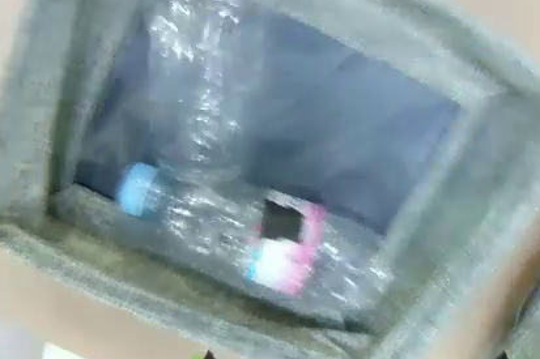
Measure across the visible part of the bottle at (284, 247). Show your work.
Actual size ≈ 17.3 cm
Opposite edges: (117, 195), (386, 279)
Size in the image = sqrt((386 - 117)^2 + (279 - 195)^2) = 282 px
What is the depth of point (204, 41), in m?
0.265
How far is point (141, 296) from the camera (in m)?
0.268
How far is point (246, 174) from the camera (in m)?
0.299
